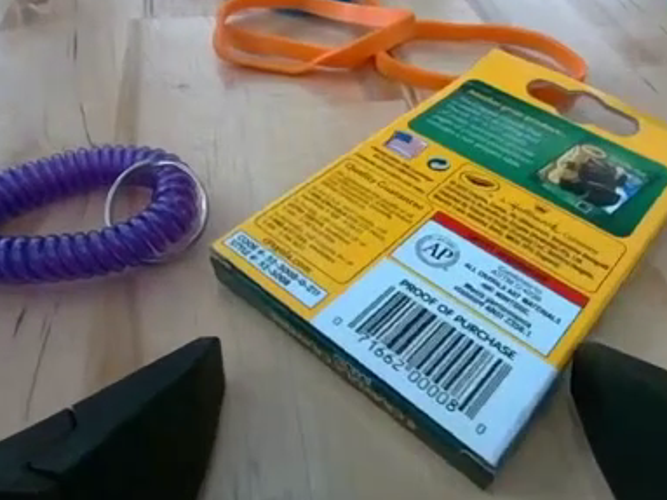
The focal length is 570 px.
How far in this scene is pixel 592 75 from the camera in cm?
19.8

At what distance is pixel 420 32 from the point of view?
207 mm

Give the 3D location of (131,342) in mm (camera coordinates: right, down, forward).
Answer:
(-42, 19, 118)

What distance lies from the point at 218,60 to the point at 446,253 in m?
0.12

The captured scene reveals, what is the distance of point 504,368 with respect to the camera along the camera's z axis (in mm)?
103

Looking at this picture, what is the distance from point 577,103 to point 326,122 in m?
0.08

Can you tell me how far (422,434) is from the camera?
0.333ft

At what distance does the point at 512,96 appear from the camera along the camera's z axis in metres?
0.16

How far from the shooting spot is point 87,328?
12.0 cm

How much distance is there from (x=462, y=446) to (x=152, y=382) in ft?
0.17

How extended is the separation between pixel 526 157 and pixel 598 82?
7.3cm

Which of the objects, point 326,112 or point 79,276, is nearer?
point 79,276

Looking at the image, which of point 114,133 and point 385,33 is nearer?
point 114,133

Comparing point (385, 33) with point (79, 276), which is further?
point (385, 33)

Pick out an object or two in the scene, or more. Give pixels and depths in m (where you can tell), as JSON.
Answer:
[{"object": "purple coil band", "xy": [68, 213]}, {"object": "flat yellow-and-green crayon box", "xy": [467, 291], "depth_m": 0.116}]

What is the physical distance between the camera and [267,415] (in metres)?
0.11

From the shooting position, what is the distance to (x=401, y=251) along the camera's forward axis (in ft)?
0.40

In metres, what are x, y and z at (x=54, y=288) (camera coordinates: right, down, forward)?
(-0.062, 0.009, 0.126)
